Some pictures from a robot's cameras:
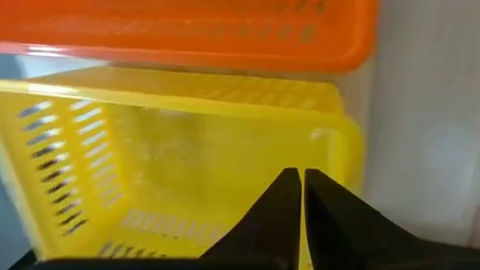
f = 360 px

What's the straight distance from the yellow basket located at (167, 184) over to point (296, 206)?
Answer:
21.2 centimeters
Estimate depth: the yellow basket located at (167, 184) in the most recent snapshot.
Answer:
27.8 centimeters
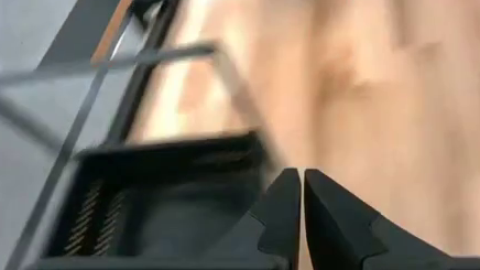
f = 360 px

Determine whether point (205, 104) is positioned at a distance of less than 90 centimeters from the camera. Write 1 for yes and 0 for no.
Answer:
1
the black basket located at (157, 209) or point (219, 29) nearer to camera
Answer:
the black basket located at (157, 209)
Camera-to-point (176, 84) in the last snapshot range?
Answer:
45.5 centimeters
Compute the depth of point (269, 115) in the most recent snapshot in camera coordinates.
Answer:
38.3 centimeters
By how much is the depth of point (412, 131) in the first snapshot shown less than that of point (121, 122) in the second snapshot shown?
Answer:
25.0 centimeters
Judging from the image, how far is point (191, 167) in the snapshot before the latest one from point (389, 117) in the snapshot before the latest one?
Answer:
14.1 centimeters
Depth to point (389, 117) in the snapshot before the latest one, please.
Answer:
20.5 centimeters
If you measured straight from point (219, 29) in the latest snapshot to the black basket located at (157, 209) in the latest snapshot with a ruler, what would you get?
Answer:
25.4 centimeters
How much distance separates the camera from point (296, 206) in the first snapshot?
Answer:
7.9 centimeters
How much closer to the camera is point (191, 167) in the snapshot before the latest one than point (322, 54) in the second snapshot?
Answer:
13.6 centimeters
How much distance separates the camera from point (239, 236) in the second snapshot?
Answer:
6.6 centimeters
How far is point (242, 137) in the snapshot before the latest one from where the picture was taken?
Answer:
23.4 centimeters
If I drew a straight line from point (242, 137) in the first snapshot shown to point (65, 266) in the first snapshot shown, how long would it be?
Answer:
19.8 centimeters
